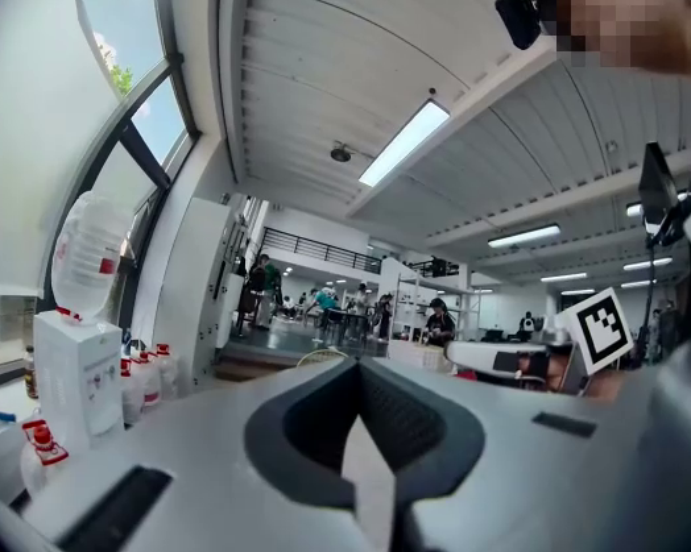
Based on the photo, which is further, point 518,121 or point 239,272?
point 239,272

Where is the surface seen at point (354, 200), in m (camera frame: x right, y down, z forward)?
(0.131, -1.232, 3.126)

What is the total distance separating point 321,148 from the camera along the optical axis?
2073mm

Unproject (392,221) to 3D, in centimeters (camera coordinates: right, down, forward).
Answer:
(89.1, -103.4, 365.6)

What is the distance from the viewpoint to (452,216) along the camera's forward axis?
2984mm

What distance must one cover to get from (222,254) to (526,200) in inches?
150.40

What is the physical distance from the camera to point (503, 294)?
4476 millimetres

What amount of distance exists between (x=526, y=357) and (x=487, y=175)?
8.603 ft

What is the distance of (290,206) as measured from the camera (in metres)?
3.088

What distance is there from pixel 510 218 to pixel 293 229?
499.2 centimetres

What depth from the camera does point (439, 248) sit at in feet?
13.411

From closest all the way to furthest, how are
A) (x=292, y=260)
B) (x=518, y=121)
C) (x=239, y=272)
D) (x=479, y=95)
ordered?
(x=479, y=95) → (x=518, y=121) → (x=239, y=272) → (x=292, y=260)

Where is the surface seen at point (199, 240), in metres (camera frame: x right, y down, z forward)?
(-1.316, -0.302, 1.582)

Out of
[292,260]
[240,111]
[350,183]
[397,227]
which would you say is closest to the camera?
[240,111]

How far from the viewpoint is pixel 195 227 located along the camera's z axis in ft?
5.156

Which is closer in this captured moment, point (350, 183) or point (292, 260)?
point (350, 183)

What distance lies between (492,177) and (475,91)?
1.224 meters

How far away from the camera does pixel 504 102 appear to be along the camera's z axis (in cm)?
97.5

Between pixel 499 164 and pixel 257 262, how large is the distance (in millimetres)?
3785

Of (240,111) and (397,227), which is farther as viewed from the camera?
(397,227)

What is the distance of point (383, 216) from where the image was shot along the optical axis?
11.585ft

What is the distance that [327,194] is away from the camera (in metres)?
3.138

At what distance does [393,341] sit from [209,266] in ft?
8.649
